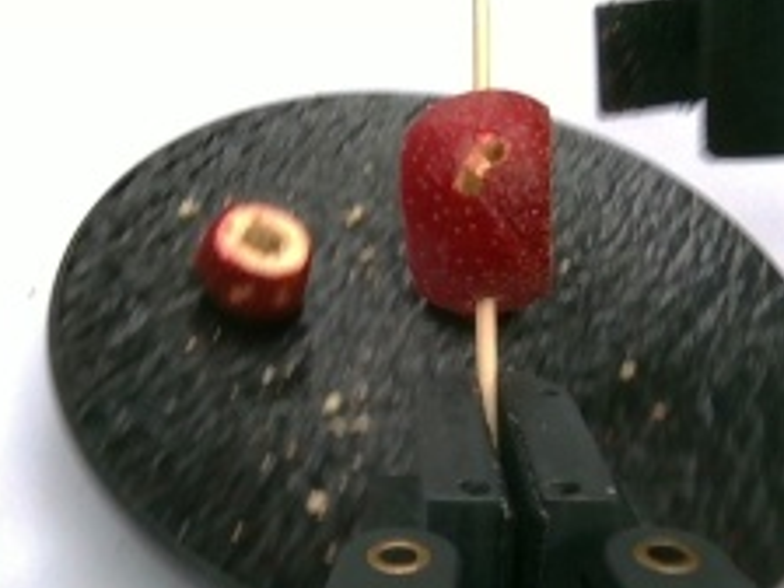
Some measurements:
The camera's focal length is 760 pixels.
The width across the red cored fruit near (253, 260) works out to 29 mm.
Measured from the camera, the red cored fruit near (253, 260) is 192 mm away.
From the viewpoint of this photo, the round black plate is 180 mm away.
